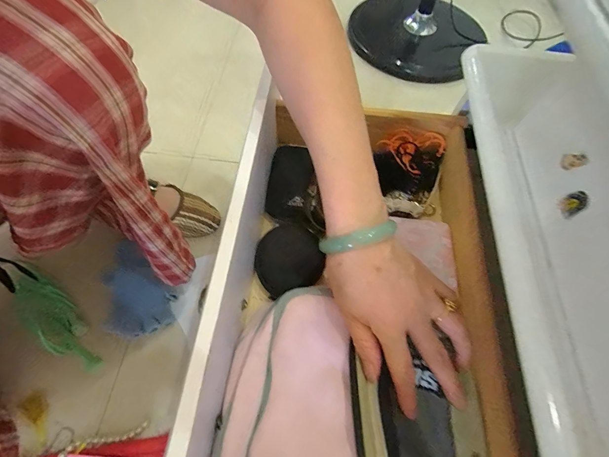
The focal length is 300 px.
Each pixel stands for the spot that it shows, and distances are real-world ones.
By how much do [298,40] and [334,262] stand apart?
0.582ft

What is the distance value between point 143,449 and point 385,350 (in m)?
0.36

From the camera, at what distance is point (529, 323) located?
212mm

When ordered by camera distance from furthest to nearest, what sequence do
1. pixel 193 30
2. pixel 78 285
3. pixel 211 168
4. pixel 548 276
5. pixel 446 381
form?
pixel 193 30 > pixel 211 168 > pixel 78 285 > pixel 446 381 > pixel 548 276

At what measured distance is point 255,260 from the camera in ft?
1.11

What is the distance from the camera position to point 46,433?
40.1cm

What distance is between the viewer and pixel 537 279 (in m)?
0.22

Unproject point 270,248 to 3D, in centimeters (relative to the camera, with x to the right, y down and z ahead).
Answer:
(-3.9, 2.4, 34.6)

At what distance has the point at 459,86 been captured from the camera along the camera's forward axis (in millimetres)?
733

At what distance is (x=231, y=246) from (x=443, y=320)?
182 millimetres

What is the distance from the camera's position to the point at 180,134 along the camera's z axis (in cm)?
63.9

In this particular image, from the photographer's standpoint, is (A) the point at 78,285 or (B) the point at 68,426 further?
(A) the point at 78,285

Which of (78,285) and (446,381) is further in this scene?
(78,285)

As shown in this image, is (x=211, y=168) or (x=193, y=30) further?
(x=193, y=30)

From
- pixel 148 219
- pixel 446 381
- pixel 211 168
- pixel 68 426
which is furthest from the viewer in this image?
pixel 211 168

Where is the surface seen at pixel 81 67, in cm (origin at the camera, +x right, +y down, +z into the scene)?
(-12.5, -9.0, 16.8)

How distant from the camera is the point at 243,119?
0.79 meters

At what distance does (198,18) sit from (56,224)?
701 millimetres

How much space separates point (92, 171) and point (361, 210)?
0.20 metres

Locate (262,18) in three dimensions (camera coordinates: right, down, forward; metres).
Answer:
(-0.033, -0.167, 0.238)

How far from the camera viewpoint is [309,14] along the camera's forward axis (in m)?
0.24

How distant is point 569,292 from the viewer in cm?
20.3

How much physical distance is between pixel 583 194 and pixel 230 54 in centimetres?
79.7
